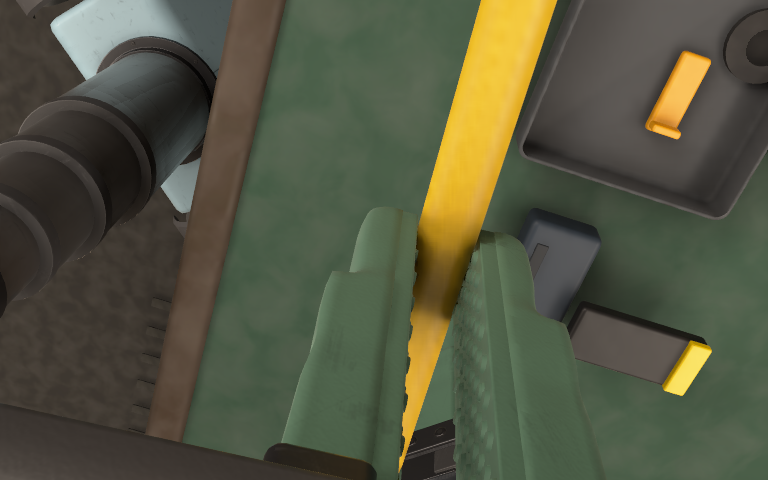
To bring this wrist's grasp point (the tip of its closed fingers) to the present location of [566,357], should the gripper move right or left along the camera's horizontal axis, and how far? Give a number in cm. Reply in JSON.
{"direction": "right", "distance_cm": 1.7}

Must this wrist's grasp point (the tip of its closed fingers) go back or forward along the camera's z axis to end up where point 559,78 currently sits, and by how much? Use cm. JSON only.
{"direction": "forward", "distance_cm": 39.0}

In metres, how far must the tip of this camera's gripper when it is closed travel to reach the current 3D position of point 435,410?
0.123

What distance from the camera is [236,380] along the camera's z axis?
704 millimetres

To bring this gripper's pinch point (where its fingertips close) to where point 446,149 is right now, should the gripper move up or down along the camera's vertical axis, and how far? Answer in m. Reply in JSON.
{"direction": "up", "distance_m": 0.021}

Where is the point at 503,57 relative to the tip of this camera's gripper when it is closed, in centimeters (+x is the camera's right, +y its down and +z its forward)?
(0.9, -3.5, -3.2)

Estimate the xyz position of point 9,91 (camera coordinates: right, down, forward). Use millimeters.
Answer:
(-769, -305, 1490)

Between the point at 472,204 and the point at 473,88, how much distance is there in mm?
22

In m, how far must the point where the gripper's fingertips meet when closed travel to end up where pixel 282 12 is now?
0.433

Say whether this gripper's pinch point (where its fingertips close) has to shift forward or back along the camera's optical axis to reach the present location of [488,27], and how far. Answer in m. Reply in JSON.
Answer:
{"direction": "back", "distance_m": 0.034}

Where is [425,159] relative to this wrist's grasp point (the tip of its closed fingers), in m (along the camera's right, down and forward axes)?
(0.022, -0.069, 0.431)

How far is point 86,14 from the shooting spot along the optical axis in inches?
40.67

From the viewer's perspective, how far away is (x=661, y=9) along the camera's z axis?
1.689 feet

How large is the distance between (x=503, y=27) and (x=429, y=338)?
0.215 ft

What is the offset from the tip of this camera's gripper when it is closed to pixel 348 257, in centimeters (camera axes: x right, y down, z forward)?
(-4.2, 1.1, 47.9)

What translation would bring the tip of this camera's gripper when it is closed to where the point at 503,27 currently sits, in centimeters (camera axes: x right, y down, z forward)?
(0.8, -3.9, -3.5)

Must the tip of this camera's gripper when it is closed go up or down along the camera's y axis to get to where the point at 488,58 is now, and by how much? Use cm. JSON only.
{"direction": "up", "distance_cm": 3.5}

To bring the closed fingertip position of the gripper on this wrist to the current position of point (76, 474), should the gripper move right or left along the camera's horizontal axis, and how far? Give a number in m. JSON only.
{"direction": "left", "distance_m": 0.036}

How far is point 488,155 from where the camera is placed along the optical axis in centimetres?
12.9
